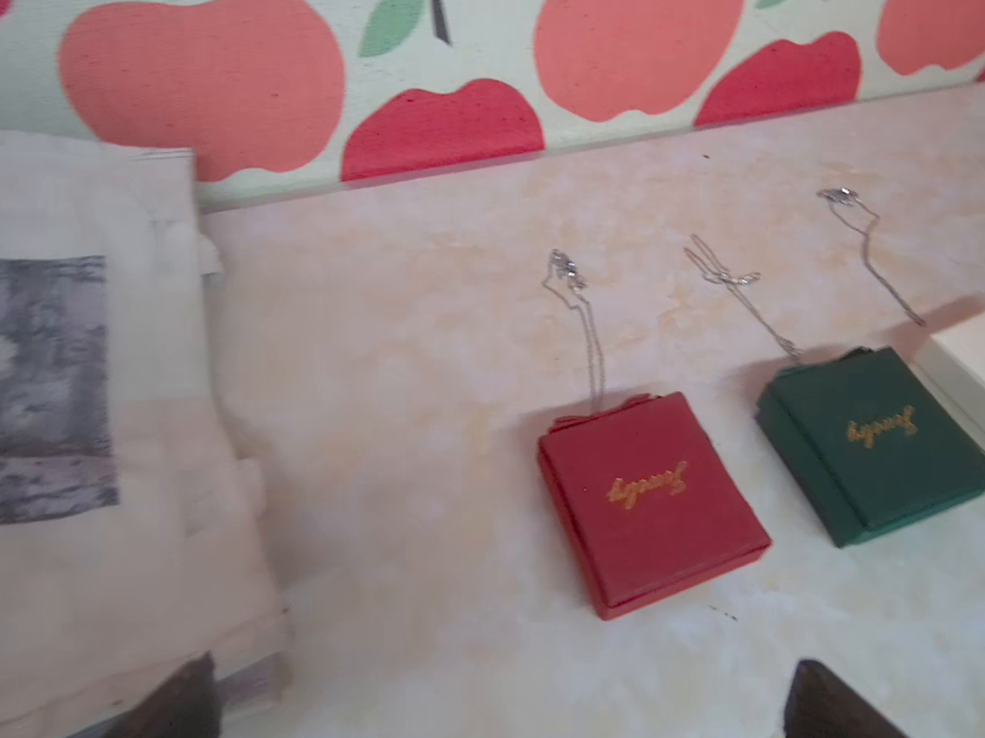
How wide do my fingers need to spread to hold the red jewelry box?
85mm.

